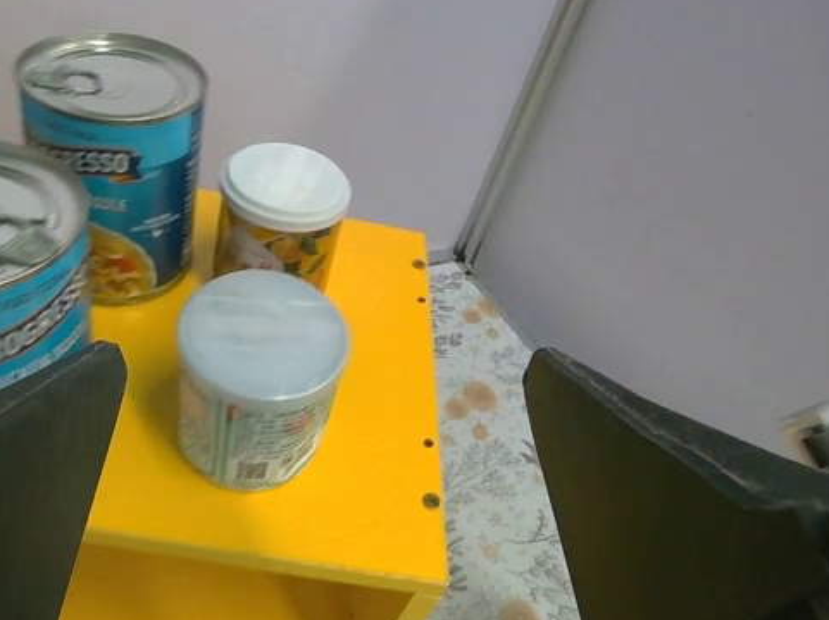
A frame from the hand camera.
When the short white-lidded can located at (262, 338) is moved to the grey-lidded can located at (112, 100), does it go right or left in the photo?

left

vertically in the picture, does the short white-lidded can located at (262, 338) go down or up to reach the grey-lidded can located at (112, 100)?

up

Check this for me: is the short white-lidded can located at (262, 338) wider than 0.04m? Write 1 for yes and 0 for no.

1

